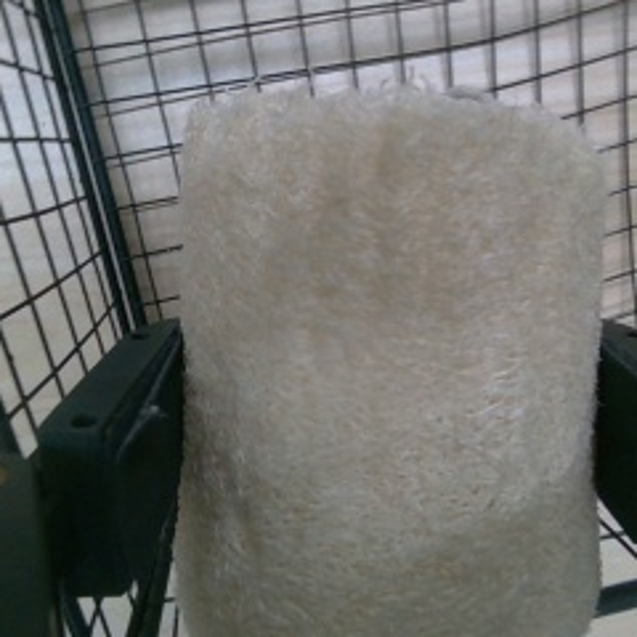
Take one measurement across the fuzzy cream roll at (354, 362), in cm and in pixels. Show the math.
Physical size ≈ 5.7 cm
Edges: (187, 360), (593, 366)
Size in the image = √((593 − 187)² + (366 − 360)²) = 406 px
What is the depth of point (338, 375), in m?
0.072
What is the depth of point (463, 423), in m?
0.072
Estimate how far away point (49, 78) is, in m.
0.134
